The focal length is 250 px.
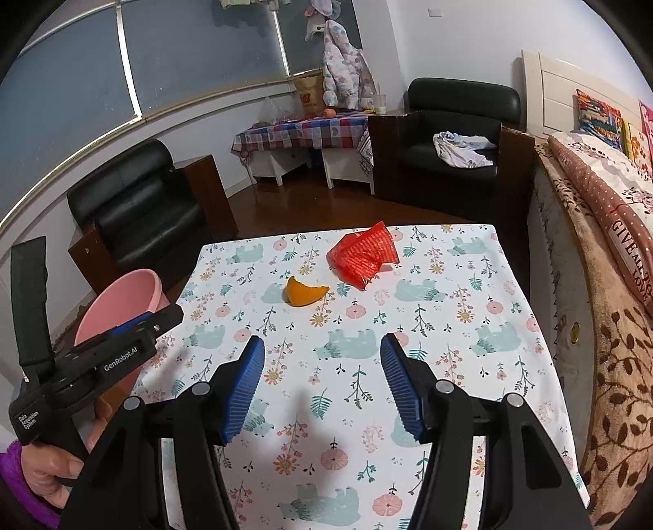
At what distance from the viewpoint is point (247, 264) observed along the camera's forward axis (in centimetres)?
39.0

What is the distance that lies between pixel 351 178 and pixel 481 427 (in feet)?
5.603

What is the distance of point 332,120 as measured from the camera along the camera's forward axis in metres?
1.331

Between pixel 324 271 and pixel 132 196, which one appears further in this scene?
pixel 132 196

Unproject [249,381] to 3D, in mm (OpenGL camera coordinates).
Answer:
(-31, -44, -95)

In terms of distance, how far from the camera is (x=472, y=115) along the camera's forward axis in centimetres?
113.8

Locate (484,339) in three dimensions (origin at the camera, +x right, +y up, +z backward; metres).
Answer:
(0.171, -0.067, -0.223)

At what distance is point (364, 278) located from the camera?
30.5 centimetres

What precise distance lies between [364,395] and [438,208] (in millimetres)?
1296

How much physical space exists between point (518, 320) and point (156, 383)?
0.443 meters

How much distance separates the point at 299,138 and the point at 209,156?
69.6cm

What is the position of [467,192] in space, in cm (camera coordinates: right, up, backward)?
(72.4, 42.3, -106.6)

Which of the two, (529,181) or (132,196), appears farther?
(132,196)

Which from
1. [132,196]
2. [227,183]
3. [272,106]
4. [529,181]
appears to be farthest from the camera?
[227,183]

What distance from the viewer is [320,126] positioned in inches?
55.00

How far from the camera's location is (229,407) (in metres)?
0.071

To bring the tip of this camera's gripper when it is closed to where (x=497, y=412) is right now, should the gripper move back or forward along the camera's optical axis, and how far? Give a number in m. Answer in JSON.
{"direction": "back", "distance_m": 0.067}

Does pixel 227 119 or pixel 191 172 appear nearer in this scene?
pixel 191 172

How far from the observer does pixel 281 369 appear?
248mm

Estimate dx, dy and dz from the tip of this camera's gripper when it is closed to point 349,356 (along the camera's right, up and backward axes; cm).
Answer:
(2.5, -4.5, -11.7)

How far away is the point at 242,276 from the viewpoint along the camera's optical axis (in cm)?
37.2

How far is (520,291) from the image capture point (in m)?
0.246

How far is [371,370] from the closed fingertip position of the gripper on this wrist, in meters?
0.122

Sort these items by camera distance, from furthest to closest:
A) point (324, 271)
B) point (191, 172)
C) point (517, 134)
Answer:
1. point (191, 172)
2. point (517, 134)
3. point (324, 271)

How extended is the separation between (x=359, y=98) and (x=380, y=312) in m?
1.882

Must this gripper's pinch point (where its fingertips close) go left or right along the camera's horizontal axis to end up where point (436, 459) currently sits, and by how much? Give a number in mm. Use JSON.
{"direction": "right", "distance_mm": 27}

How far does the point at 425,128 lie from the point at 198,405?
175.2cm
